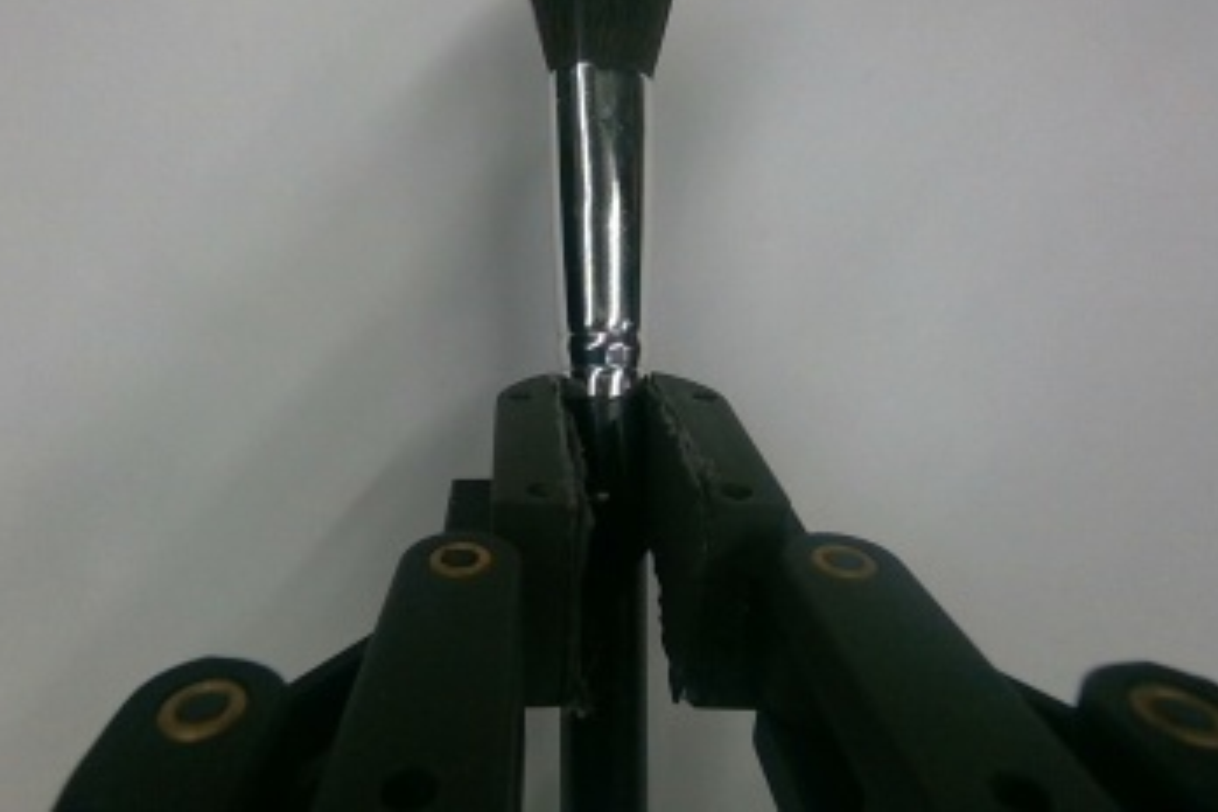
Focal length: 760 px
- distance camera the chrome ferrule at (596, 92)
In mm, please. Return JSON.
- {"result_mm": 87}
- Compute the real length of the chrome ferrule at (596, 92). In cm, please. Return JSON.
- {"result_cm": 3.8}
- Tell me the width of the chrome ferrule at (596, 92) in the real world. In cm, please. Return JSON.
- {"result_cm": 1.0}
